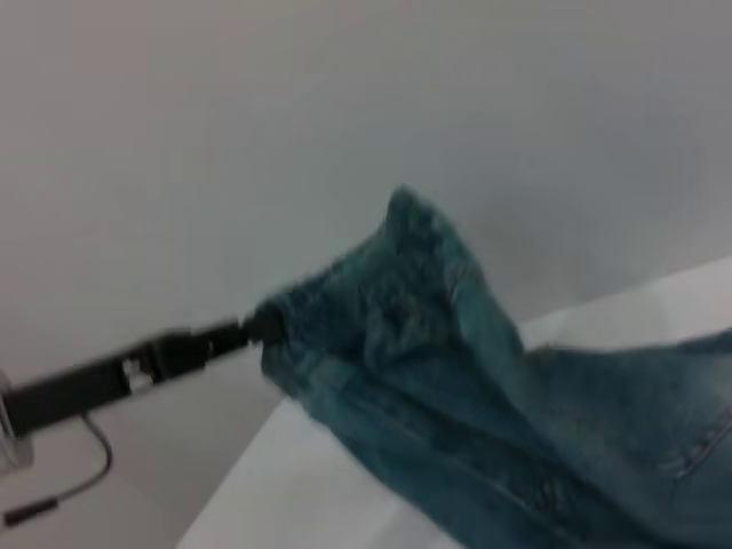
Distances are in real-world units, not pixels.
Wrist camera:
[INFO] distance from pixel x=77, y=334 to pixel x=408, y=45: 645 mm
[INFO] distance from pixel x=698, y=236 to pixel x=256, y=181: 313 mm
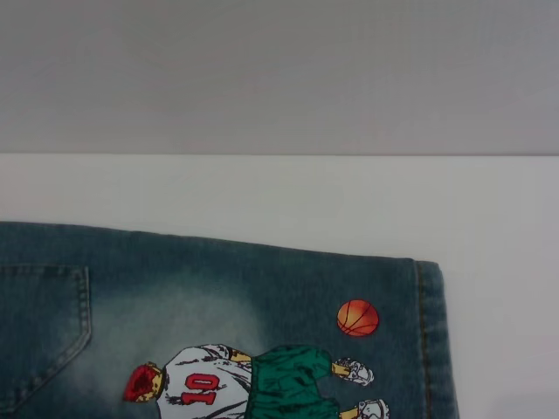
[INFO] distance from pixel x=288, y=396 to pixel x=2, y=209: 325 mm
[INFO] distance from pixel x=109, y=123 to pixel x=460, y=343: 345 mm
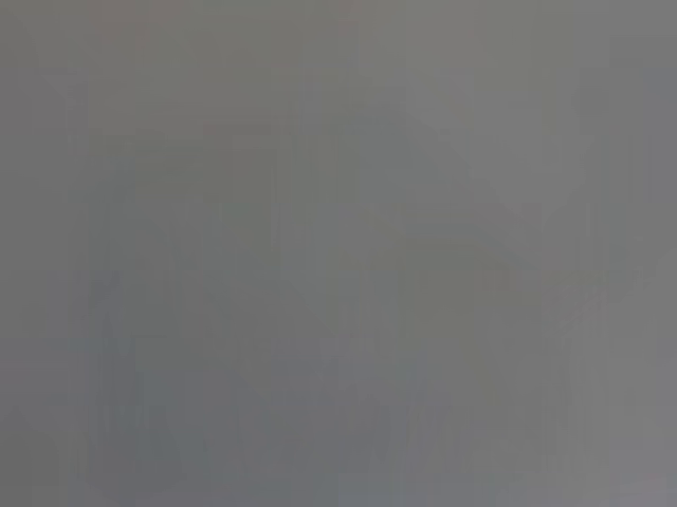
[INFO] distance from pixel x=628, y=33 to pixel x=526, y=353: 163 mm
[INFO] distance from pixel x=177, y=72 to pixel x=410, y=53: 113 mm
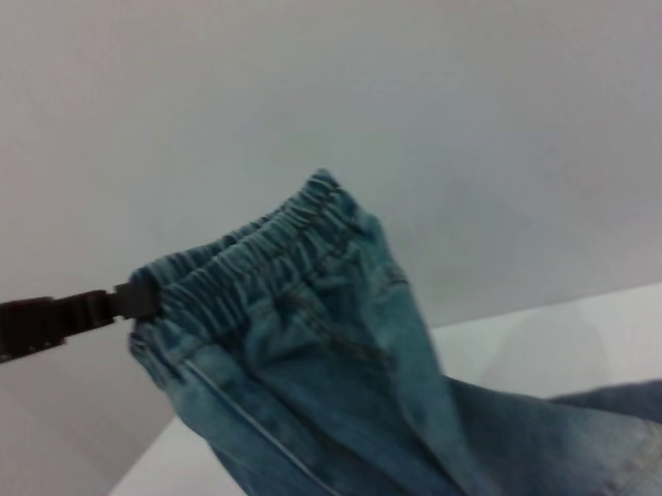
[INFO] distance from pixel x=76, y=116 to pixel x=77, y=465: 597 mm
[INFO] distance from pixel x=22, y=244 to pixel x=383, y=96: 550 mm
